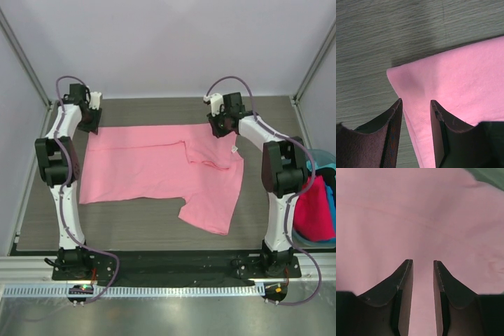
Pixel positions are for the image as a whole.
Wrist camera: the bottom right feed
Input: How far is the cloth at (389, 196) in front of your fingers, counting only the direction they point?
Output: 2.8 in
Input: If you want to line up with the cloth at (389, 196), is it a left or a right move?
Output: left
